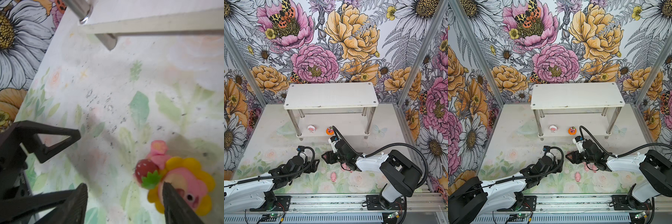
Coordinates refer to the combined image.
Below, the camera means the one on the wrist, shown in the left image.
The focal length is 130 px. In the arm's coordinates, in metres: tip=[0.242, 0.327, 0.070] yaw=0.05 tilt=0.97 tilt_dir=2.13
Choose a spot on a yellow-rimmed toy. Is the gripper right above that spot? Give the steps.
Yellow-rimmed toy: pixel (195, 182)
Where the gripper would land: (136, 186)
Error right in the picture ≈ 0.045 m
Error up in the picture ≈ 0.005 m
Picture right, in the arm's axes = (cos(yaw), sin(yaw)) = (cos(0.05), sin(0.05)) = (0.999, 0.050)
Picture up, in the arm's axes = (-sin(yaw), cos(yaw)) = (-0.050, 0.999)
Move = error right × picture right + error up × picture up = 0.045 × (0.999, 0.050) + 0.005 × (-0.050, 0.999) = (0.045, 0.007) m
New position = tip + move = (0.242, 0.327) + (0.045, 0.007) = (0.287, 0.334) m
Distance to move = √(0.045² + 0.007²) = 0.046 m
Lined up (within 0.02 m)? 0.046 ≥ 0.02, so no
